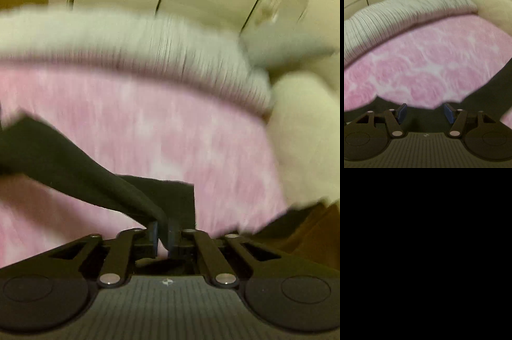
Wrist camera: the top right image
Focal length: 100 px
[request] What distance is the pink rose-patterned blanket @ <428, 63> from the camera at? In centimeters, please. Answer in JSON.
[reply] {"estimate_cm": 31.9}
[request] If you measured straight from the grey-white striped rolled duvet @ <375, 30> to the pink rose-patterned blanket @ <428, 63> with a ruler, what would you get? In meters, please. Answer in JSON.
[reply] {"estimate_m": 0.269}
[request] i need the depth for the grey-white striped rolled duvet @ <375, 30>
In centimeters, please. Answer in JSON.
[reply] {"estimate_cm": 32.4}
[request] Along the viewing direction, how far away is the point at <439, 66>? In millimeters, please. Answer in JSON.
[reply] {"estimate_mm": 314}
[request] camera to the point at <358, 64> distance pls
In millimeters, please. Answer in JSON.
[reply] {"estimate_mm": 329}
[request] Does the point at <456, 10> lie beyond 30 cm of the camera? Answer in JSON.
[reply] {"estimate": true}
